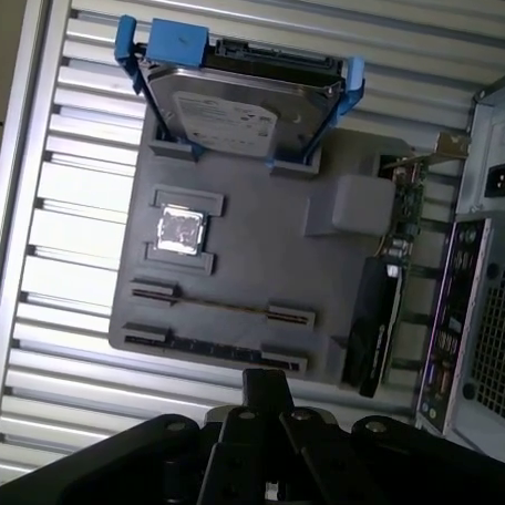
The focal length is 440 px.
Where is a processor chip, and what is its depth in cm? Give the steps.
Location: (182, 226)
Edges: (157, 225), (203, 234)
Size in the image = √((203 − 157)² + (234 − 225)²) = 47 px
Physical size ≈ 3.6 cm
Distance = focal length × physical size ÷ size in the image = 440 × 3.6 ÷ 47 = 33.7 cm
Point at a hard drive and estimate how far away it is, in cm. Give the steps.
Location: (228, 96)
Edges: (131, 77), (339, 118)
Size in the image = √((339 − 131)² + (118 − 77)²) = 212 px
Physical size ≈ 11.0 cm
Distance = focal length × physical size ÷ size in the image = 440 × 11.0 ÷ 212 = 22.8 cm
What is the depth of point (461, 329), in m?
0.31
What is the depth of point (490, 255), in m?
0.29
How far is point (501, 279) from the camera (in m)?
0.28
